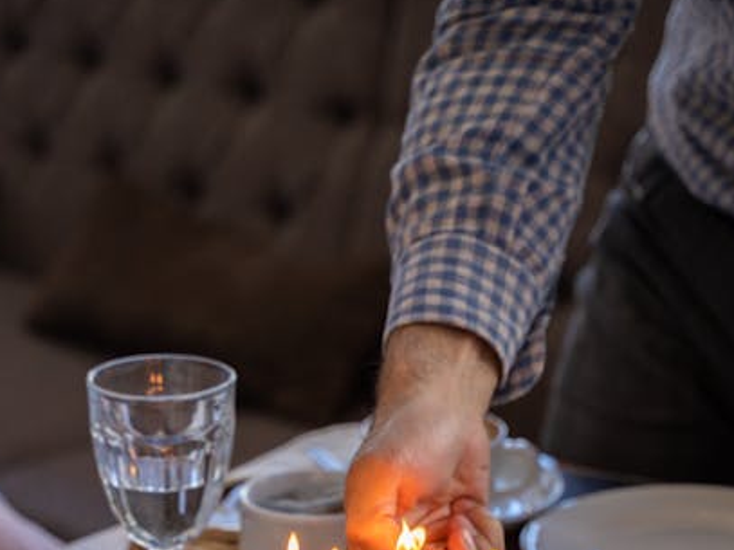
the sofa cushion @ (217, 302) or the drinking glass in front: the drinking glass
